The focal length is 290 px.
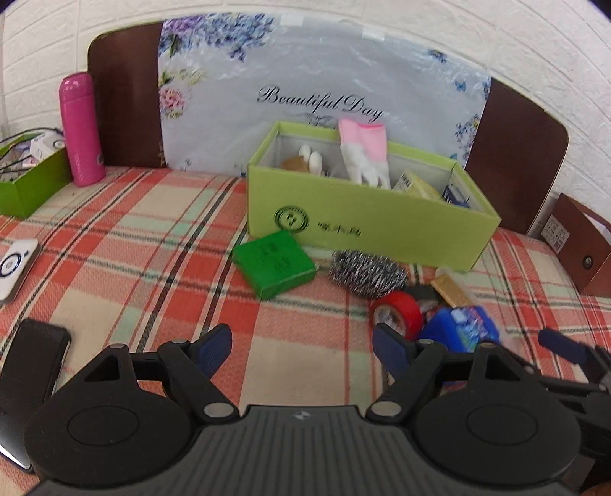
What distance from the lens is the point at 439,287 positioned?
0.266m

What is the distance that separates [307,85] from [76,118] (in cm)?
36.4

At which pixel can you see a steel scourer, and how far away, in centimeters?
[367,269], 25.2 centimeters

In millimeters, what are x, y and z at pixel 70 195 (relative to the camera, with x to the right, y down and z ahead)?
(-376, -103, 340)

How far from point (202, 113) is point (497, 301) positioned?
19.00 inches

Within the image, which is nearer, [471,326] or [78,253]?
[471,326]

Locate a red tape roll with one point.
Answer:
(397, 313)

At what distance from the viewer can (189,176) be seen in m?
0.405

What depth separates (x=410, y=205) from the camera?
262mm

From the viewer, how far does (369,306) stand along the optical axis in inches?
10.54

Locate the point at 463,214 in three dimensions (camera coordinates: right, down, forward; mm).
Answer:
(168, -45, 260)

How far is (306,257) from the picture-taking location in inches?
10.87

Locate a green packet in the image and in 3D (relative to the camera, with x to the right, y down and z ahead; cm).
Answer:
(275, 263), at (-2.4, 0.5, 26.5)

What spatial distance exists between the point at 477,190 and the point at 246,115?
0.333 metres

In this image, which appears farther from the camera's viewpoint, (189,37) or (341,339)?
(189,37)

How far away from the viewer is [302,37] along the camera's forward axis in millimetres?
287

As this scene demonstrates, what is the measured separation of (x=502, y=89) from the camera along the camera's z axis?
288 mm

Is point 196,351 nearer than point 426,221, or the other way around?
point 196,351

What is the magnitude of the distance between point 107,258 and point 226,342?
0.733ft

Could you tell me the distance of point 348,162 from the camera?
31.8 centimetres

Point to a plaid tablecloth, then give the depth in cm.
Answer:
(115, 244), 27.6 cm
